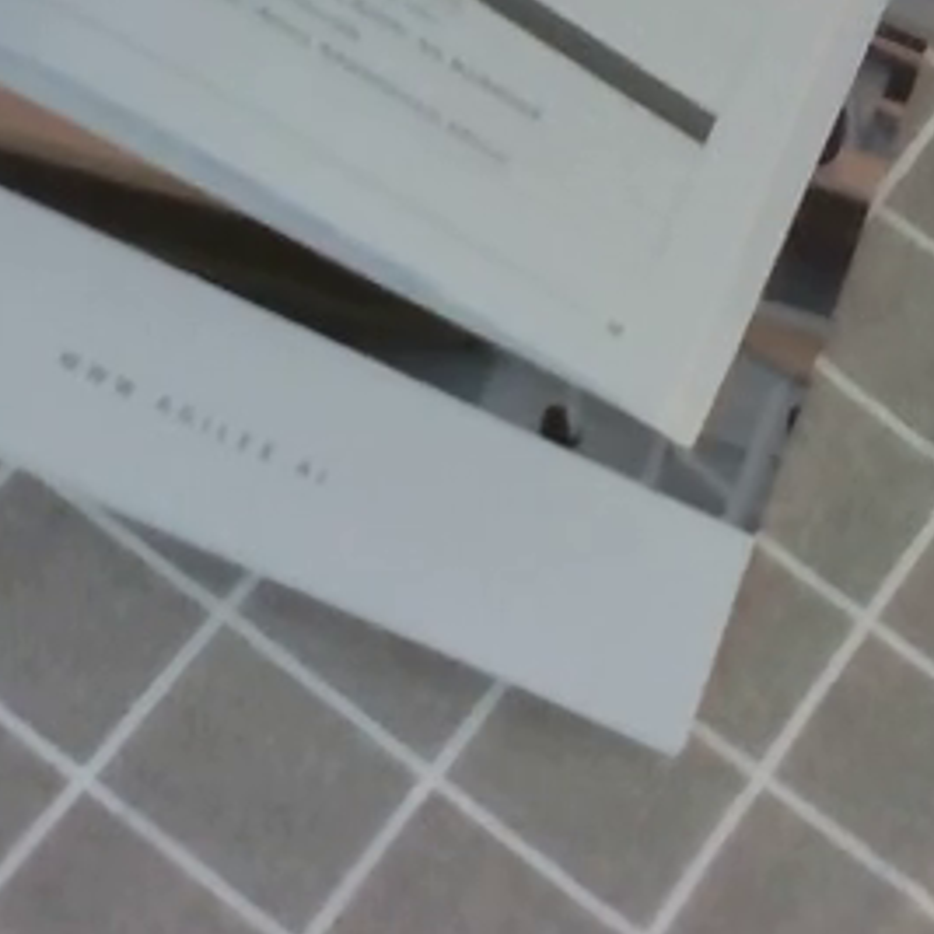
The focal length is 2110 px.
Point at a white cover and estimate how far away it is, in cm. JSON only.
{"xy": [169, 418], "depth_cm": 39.1}
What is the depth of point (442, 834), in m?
0.386
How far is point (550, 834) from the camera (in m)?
0.390
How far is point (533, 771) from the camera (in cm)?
39.3
